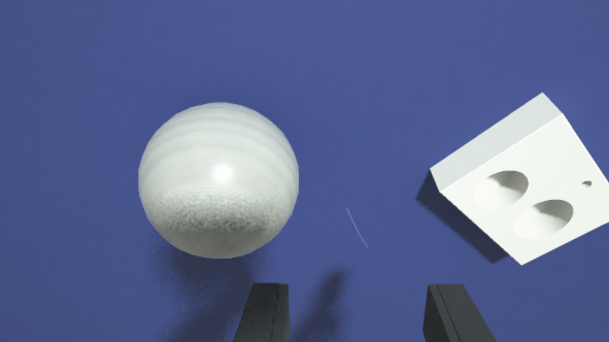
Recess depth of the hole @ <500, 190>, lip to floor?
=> around 0.5 in
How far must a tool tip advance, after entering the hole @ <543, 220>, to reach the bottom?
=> around 0.6 in
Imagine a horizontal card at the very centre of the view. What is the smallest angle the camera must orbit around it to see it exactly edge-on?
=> around 50 deg
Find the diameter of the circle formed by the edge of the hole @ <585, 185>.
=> around 0.2 in
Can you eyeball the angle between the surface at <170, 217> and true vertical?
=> around 60 deg
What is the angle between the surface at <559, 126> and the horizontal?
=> around 0 deg
